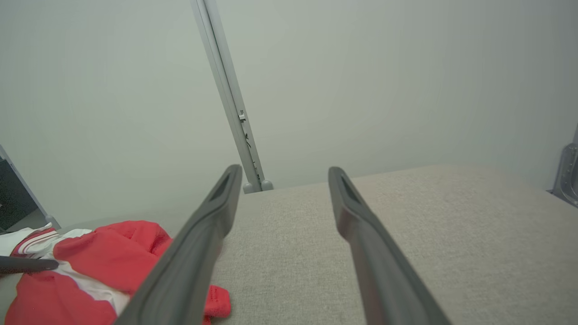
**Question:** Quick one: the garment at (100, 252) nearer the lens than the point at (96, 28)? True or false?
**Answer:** true

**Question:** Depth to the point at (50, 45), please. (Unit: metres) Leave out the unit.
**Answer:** 0.662

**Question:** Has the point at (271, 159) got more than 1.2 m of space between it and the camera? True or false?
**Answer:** false

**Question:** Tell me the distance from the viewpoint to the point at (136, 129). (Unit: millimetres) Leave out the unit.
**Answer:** 756

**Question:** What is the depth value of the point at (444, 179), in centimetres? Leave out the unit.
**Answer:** 38.7

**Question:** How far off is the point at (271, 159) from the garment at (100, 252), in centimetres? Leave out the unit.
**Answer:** 55.0

